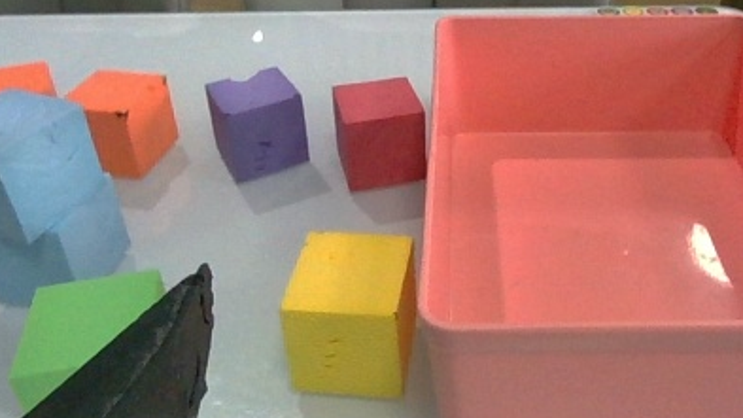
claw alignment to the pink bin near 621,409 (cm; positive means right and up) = [7.6, -21.3]
